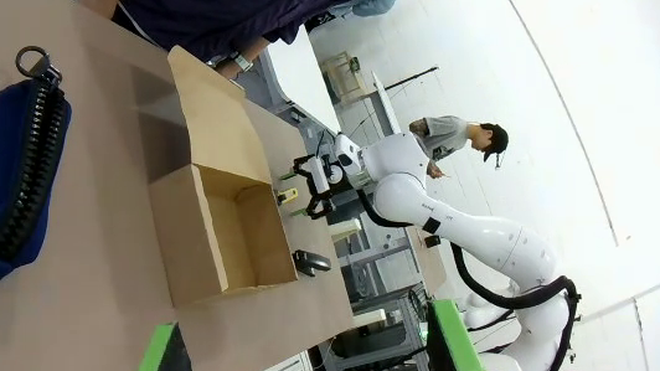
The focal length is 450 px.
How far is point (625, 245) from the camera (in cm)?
316.9
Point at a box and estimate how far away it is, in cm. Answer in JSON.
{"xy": [238, 205], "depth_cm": 84.6}
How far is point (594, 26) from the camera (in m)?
3.429
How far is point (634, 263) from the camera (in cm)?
311.2
